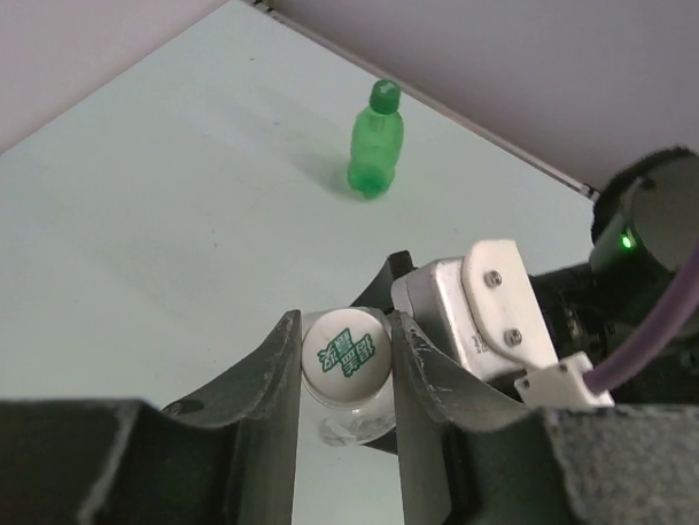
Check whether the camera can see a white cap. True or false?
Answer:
True
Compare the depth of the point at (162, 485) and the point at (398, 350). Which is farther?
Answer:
The point at (398, 350) is the farther one.
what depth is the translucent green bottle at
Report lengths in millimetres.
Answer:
It's about 509 mm away.
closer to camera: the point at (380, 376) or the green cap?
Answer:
Should be the point at (380, 376).
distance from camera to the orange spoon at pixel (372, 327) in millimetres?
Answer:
This photo doesn't show any orange spoon.
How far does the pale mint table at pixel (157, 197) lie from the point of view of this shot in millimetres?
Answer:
I'd say 567 mm.
